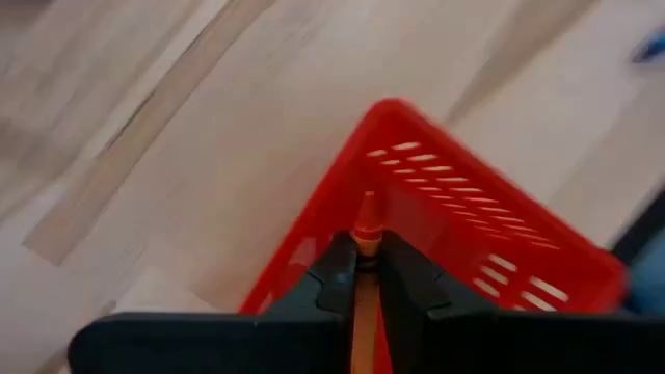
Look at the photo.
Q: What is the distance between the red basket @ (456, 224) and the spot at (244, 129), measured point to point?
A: 108 mm
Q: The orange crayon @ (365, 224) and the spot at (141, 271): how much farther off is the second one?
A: 47 mm
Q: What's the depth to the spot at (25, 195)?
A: 132 mm
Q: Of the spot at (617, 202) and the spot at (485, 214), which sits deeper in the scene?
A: The spot at (617, 202)
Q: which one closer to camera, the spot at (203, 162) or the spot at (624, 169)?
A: The spot at (203, 162)
